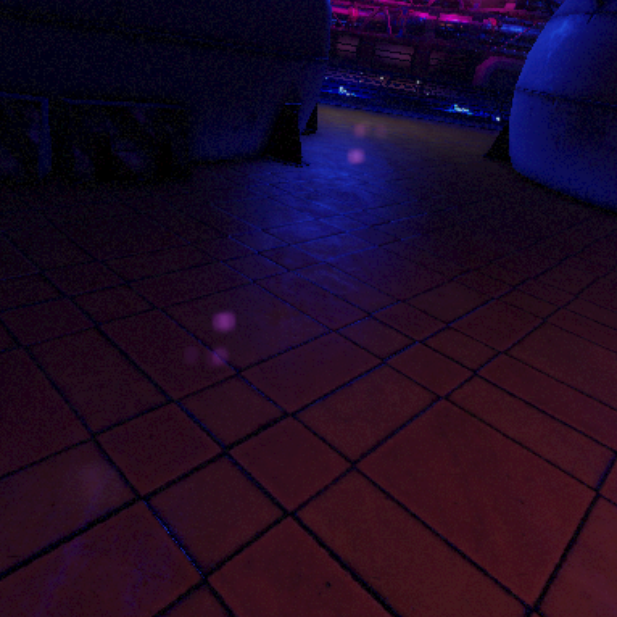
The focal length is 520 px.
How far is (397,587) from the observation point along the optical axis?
2170 millimetres

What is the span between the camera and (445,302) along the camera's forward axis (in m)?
4.50

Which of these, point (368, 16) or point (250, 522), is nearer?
point (250, 522)

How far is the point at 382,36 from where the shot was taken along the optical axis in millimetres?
37646

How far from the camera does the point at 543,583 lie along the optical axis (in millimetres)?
2295

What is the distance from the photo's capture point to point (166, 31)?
19.8 ft

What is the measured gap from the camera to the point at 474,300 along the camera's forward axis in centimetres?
463

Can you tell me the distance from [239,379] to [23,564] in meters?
1.37

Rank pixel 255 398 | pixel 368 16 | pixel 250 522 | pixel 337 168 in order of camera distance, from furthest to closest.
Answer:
1. pixel 368 16
2. pixel 337 168
3. pixel 255 398
4. pixel 250 522

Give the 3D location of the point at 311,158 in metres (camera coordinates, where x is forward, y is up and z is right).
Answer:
(8.97, 2.73, 0.06)

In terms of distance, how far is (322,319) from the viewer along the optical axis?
3884mm

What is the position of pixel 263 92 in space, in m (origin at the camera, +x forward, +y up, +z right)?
(7.33, 3.27, -0.68)

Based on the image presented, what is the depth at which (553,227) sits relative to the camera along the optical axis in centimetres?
729

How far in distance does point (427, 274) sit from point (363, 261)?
0.63 meters

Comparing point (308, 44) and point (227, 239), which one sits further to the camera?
point (308, 44)

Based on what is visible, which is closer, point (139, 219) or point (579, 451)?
point (579, 451)

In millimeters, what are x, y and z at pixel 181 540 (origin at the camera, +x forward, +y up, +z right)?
(2174, -878, -498)

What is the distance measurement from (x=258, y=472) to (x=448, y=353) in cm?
179

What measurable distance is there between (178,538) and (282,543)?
0.41m

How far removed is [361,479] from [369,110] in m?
17.7

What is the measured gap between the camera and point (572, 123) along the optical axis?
8.88 meters

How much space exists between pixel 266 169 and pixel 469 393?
210 inches

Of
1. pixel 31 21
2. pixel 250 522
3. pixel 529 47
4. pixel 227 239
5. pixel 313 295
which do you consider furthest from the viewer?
pixel 529 47
